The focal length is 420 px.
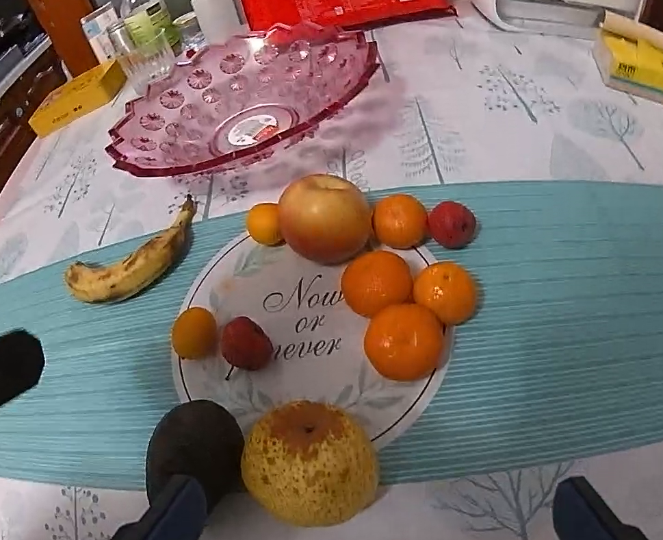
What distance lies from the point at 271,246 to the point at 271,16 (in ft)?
1.231

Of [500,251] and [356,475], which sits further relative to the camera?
[500,251]

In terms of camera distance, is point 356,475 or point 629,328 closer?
point 356,475

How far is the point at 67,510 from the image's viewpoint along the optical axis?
237 mm

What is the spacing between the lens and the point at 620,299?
25.0cm

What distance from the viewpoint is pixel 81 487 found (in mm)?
246

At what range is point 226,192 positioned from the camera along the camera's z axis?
0.381 m

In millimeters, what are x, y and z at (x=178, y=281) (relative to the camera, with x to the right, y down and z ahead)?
(-127, 5, 332)

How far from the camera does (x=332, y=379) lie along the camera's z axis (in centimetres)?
25.8

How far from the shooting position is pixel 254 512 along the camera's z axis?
0.715 feet

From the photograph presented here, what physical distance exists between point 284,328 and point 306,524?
0.137 meters

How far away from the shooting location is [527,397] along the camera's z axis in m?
0.226

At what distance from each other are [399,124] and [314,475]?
333 mm

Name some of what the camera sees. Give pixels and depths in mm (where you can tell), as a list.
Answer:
- dark avocado [195, 448]: 200 mm
- empty pink glass bowl [248, 105]
- apple [325, 218]: 267 mm
- white round mat [310, 325]: 284 mm
- spotted banana [132, 266]: 314 mm
- yellow pear [310, 463]: 175 mm

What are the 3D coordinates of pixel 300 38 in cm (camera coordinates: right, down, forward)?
(-4.3, -27.8, 44.2)

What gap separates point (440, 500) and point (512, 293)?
14.7 centimetres

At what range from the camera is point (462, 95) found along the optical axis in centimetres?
41.2

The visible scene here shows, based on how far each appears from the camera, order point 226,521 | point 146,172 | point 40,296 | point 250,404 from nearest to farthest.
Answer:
point 226,521 < point 250,404 < point 146,172 < point 40,296
